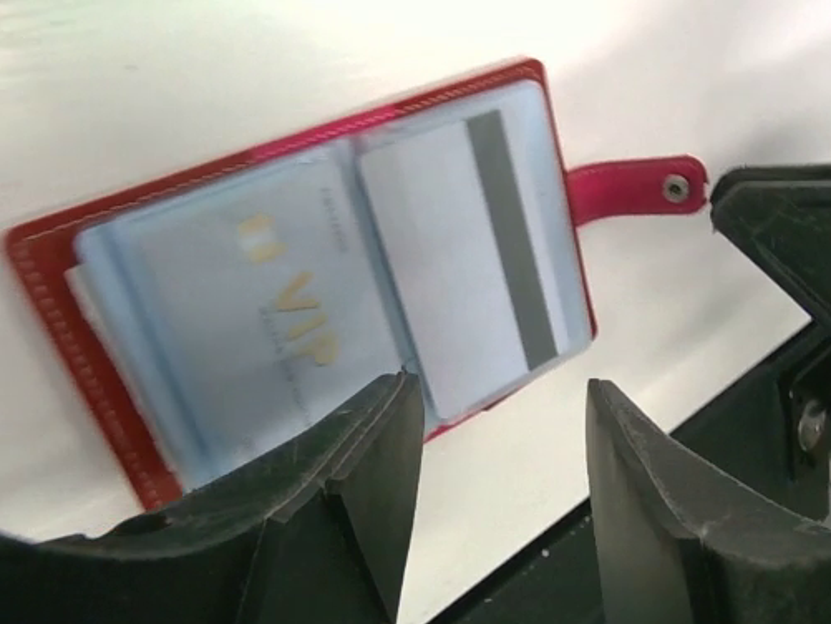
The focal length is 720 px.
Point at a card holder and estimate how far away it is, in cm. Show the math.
Pixel: (355, 253)
Edge pixels: (74, 381), (704, 172)
Size in pixels = √((704 − 74)² + (381 − 172)²) = 664 px
Real size ≈ 19.4 cm
Distance = focal length × real size ÷ size in pixels = 720 × 19.4 ÷ 664 = 21.0 cm
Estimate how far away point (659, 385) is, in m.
0.32
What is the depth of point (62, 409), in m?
0.16
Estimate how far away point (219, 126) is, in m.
0.18
